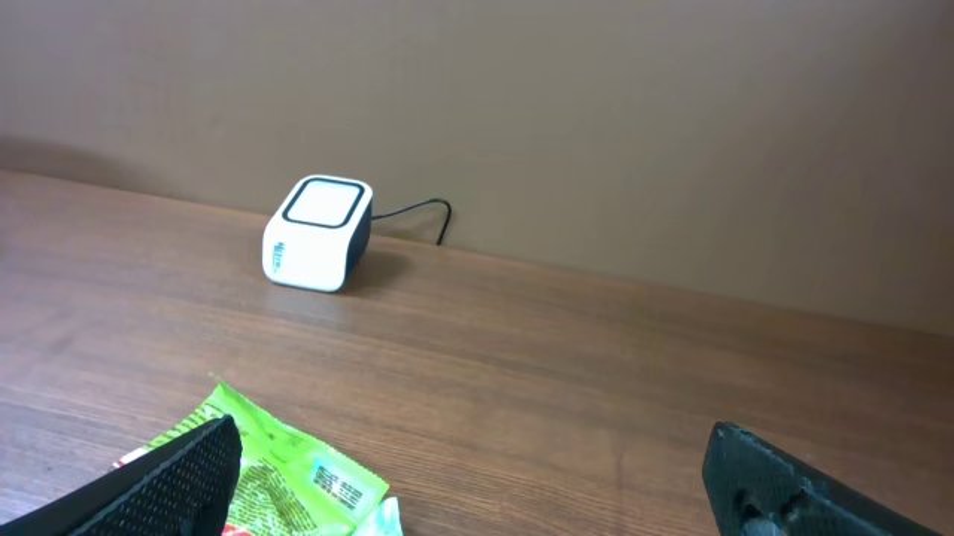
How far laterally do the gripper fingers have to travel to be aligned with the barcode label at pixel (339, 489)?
Left by 0.07 m
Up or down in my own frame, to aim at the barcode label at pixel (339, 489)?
Down
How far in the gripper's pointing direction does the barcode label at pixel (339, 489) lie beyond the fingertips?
Approximately 0.12 m
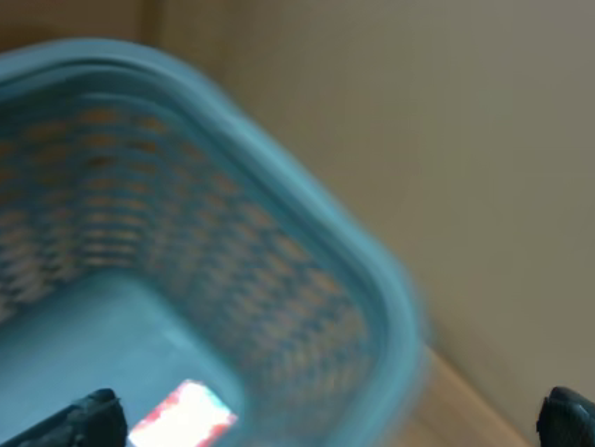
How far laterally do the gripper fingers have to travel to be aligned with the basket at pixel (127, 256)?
Left by 0.21 m
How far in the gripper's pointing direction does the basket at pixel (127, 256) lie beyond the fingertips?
Approximately 0.33 m
